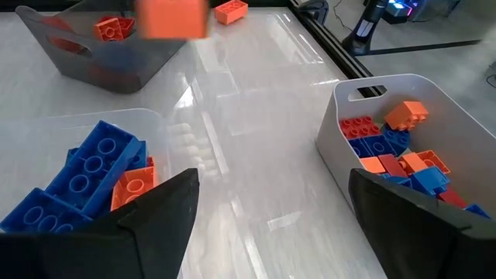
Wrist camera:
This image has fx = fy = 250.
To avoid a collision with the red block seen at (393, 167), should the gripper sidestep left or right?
left
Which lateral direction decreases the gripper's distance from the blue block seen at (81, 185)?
left
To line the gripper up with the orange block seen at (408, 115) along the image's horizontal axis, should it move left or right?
right
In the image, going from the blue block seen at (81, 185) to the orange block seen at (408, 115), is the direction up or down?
up
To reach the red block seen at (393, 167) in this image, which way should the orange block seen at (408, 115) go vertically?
down
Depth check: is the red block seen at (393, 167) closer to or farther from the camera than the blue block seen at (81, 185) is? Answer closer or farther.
farther
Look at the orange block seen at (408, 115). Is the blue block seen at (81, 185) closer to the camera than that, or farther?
closer
